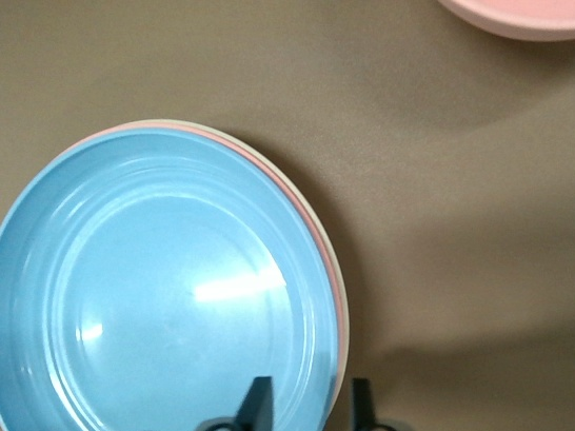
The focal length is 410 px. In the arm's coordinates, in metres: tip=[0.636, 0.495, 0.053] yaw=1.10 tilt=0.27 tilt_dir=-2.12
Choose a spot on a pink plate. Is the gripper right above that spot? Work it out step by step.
Pink plate: at (340, 316)
Going straight down, the gripper lands at: (329, 380)
Gap right in the picture ≈ 0.003 m
Gap up in the picture ≈ 0.029 m
Picture right, in the arm's axes = (cos(yaw), sin(yaw)) = (cos(1.10), sin(1.10)) = (0.454, 0.891)
Picture up, in the arm's axes = (-sin(yaw), cos(yaw)) = (-0.891, 0.454)
Move = gap right * picture right + gap up * picture up = 0.003 * (0.454, 0.891) + 0.029 * (-0.891, 0.454) = (-0.024, 0.016) m
Goal = tip + move = (0.636, 0.495) + (-0.024, 0.016) = (0.612, 0.511) m
Length of the move = sqrt((-0.024)^2 + 0.016^2) = 0.029 m
Lined up (within 0.02 m)? 0.029 >= 0.02, so no
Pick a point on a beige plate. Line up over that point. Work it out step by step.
Beige plate: at (330, 252)
Going straight down, the gripper lands at: (329, 380)
Gap right in the picture ≈ 0.000 m
Gap up in the picture ≈ 0.058 m
Picture right, in the arm's axes = (cos(yaw), sin(yaw)) = (cos(1.10), sin(1.10)) = (0.454, 0.891)
Picture up, in the arm's axes = (-sin(yaw), cos(yaw)) = (-0.891, 0.454)
Move = gap right * picture right + gap up * picture up = 0.000 * (0.454, 0.891) + 0.058 * (-0.891, 0.454) = (-0.052, 0.026) m
Goal = tip + move = (0.636, 0.495) + (-0.052, 0.026) = (0.584, 0.521) m
Length of the move = sqrt((-0.052)^2 + 0.026^2) = 0.058 m
Already lined up (within 0.02 m)? 0.058 >= 0.02, so no
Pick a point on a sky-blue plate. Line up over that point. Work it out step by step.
Sky-blue plate: at (158, 306)
Going straight down, the gripper lands at: (329, 380)
Gap right in the picture ≈ -0.108 m
Gap up in the picture ≈ 0.025 m
Picture right, in the arm's axes = (cos(yaw), sin(yaw)) = (cos(1.10), sin(1.10)) = (0.454, 0.891)
Picture up, in the arm's axes = (-sin(yaw), cos(yaw)) = (-0.891, 0.454)
Move = gap right * picture right + gap up * picture up = -0.108 * (0.454, 0.891) + 0.025 * (-0.891, 0.454) = (-0.071, -0.085) m
Goal = tip + move = (0.636, 0.495) + (-0.071, -0.085) = (0.565, 0.410) m
Length of the move = sqrt((-0.071)^2 + (-0.085)^2) = 0.111 m
Already lined up (within 0.02 m)? 0.111 >= 0.02, so no
